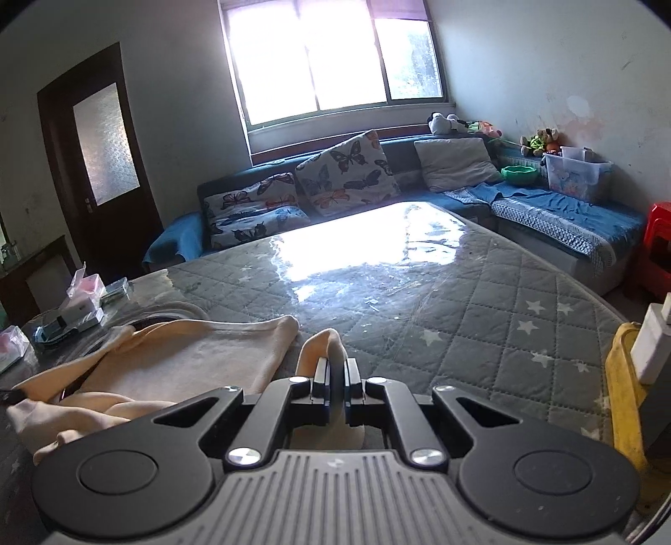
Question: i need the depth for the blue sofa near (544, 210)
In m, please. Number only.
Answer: 1.31

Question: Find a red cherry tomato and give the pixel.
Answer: Not in this picture

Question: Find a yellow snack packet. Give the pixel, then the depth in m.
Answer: No yellow snack packet in view

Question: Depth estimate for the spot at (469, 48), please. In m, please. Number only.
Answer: 2.00

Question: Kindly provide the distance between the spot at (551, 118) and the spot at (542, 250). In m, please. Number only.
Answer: 1.17

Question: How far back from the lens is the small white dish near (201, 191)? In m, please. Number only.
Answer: Small white dish not found

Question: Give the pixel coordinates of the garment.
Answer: (188, 360)

